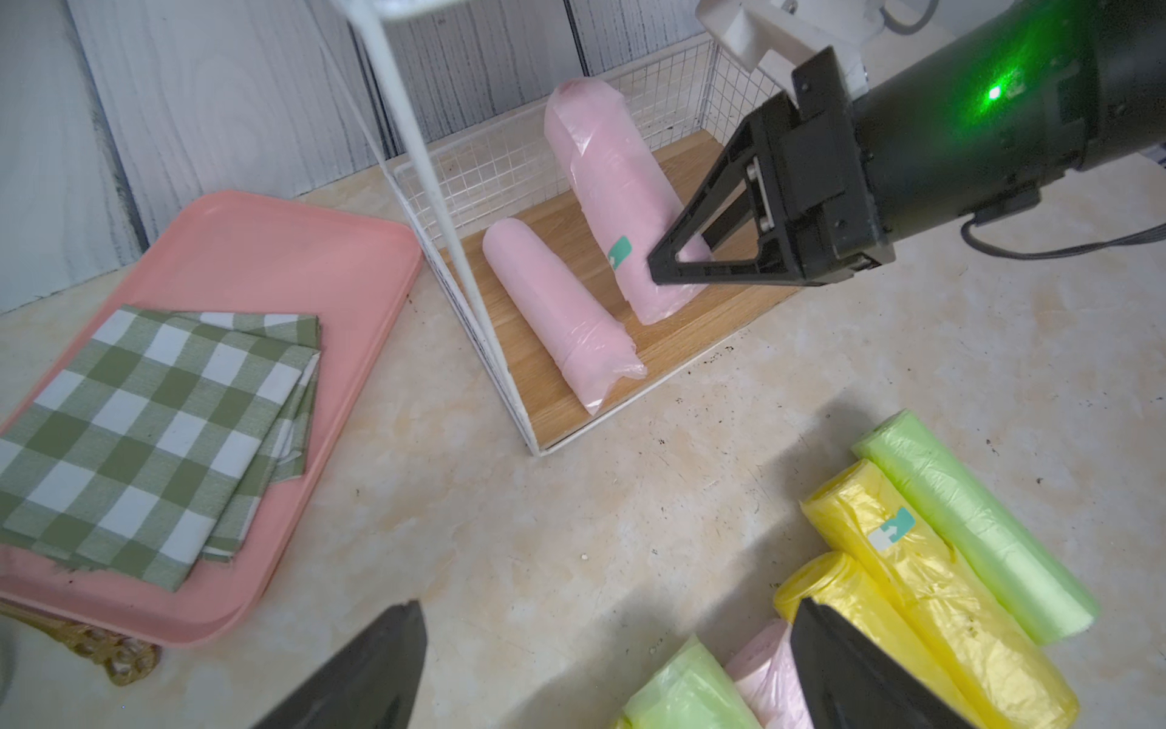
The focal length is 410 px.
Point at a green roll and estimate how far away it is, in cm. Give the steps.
Position in the image: (1038, 590)
Opposite edges: (958, 548), (1003, 505)
Size in the image = sqrt((1003 - 958)**2 + (548 - 505)**2) = 62 px
Real size ~ 3.3 cm
Depth = focal length * real size / size in the image = 410 * 3.3 / 62 = 21.8 cm
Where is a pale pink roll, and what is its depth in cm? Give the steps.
Position in the image: (629, 201)
Opposite edges: (569, 80), (681, 307)
Size in the image = sqrt((681 - 569)**2 + (307 - 80)**2) = 253 px
Real size ~ 13.0 cm
Depth = focal length * real size / size in the image = 410 * 13.0 / 253 = 21.1 cm
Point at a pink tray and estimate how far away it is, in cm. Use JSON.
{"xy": [249, 251], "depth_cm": 34.0}
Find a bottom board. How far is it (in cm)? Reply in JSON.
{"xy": [726, 307], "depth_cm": 32.0}
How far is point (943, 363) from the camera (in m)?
0.32
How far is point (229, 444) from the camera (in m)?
0.26
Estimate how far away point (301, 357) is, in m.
0.29
